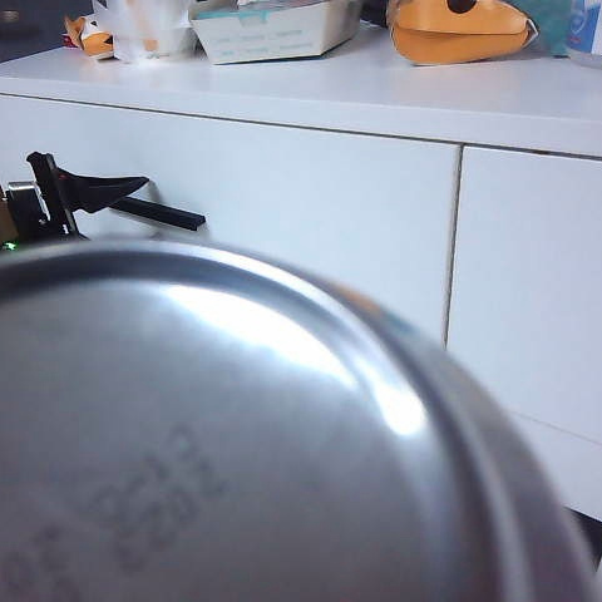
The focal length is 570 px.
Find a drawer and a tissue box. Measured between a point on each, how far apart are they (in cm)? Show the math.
Drawer: at (544, 320), depth ≈ 35.4 cm
Tissue box: at (282, 28), depth ≈ 47.4 cm
Difference across the image ≈ 28.3 cm
Depth difference = 47.4 − 35.4 = 12.0 cm
Straight-line distance = √(difference across the image² + depth difference²) = √(28.3² + 12.0²) = 30.7 cm
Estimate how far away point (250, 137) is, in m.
0.432
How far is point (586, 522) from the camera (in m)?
0.412
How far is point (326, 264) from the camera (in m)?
0.447
